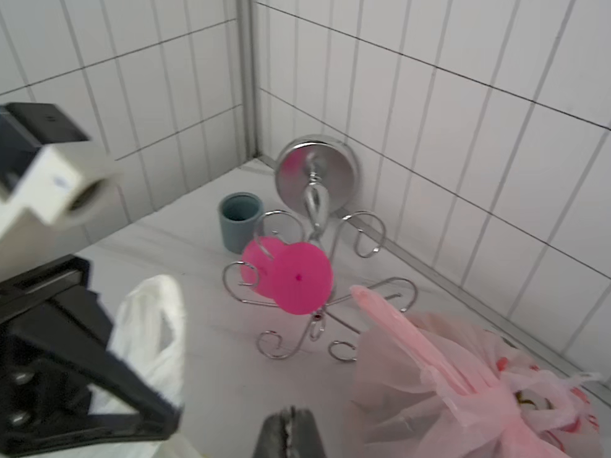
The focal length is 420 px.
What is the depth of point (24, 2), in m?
0.551
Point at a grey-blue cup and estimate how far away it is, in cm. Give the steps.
Pixel: (242, 207)
Endpoints: (225, 247), (247, 192)
Span in the image = √((247 - 225)² + (247 - 192)²) = 59 px
True span ≈ 9.7 cm
Depth = focal length × true span / span in the image = 420 × 9.7 / 59 = 69.1 cm
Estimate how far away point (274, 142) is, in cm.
91.3
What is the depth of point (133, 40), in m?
0.680
